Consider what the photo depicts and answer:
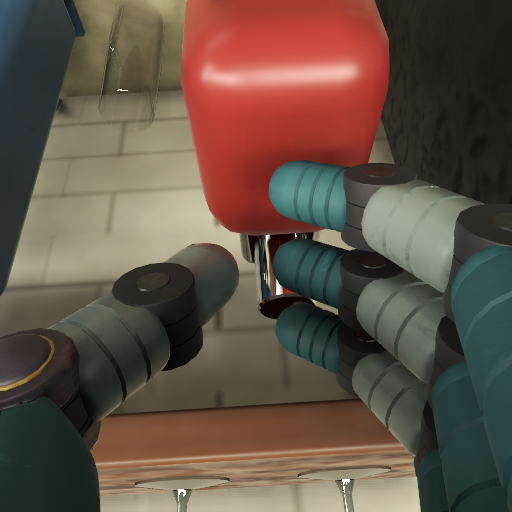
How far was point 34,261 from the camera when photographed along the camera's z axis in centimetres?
57.9

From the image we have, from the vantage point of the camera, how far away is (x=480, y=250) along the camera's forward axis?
4.19 inches

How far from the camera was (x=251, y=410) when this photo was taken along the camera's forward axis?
10.07 inches

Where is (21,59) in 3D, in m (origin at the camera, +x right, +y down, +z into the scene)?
(-0.255, -0.214, 0.471)

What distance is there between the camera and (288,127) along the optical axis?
195 mm

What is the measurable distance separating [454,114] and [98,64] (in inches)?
22.16

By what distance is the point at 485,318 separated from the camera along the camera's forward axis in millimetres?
88

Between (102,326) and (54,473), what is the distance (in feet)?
0.169

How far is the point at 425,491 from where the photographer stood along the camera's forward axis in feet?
0.443

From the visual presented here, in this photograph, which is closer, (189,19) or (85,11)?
(189,19)

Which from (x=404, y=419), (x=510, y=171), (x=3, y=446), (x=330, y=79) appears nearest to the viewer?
(x=3, y=446)

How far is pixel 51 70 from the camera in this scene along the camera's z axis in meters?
0.544

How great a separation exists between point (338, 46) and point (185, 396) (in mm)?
403

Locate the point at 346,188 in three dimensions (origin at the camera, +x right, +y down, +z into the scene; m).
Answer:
(0.032, -0.024, 0.155)

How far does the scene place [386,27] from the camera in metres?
0.593

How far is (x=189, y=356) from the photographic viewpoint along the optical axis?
0.169 m

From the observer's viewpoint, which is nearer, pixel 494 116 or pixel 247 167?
pixel 247 167

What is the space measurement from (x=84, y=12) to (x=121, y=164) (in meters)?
0.223

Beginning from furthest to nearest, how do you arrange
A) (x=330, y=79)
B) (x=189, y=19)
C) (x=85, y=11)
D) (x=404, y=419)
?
1. (x=85, y=11)
2. (x=189, y=19)
3. (x=330, y=79)
4. (x=404, y=419)

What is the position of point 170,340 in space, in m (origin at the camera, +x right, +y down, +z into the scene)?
(-0.032, 0.031, 0.161)

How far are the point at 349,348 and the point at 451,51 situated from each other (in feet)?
1.179

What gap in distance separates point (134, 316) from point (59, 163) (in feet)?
2.000

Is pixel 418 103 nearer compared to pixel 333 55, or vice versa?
pixel 333 55
